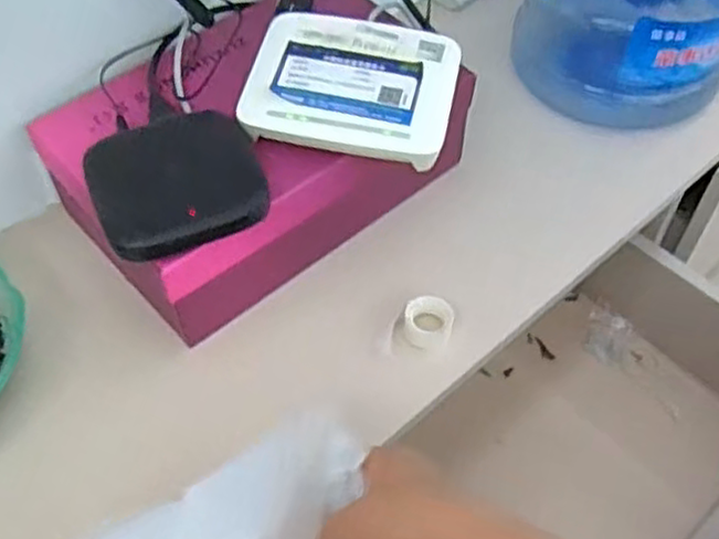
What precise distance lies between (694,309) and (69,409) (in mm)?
652

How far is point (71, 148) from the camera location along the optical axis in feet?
1.891

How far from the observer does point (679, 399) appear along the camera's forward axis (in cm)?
85.2

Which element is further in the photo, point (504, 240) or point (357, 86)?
point (504, 240)

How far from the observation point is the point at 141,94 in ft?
1.937

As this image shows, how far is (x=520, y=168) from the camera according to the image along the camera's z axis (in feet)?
2.301

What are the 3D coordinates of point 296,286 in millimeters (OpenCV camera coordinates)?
(-50, 14, 615)

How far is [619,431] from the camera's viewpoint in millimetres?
830

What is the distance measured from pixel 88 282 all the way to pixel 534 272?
0.357 metres

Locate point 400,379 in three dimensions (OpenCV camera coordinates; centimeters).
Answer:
(3.0, 8.1, 57.0)

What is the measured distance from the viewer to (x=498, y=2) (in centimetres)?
85.1

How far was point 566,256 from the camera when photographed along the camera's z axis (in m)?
0.643

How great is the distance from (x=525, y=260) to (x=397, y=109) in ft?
0.579

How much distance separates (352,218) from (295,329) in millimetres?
100

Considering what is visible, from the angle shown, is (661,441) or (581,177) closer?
(581,177)

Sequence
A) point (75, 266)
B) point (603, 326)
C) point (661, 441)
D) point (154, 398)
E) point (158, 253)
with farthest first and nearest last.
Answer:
1. point (603, 326)
2. point (661, 441)
3. point (75, 266)
4. point (154, 398)
5. point (158, 253)

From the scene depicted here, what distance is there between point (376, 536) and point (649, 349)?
0.586 m

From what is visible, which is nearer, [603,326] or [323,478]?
[323,478]

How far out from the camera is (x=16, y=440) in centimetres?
51.7

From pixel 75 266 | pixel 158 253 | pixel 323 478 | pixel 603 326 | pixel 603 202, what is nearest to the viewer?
pixel 323 478

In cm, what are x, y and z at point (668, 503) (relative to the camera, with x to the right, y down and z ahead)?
(29.9, 22.6, 75.5)

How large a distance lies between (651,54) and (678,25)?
3.0 cm

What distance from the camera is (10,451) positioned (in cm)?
51.0
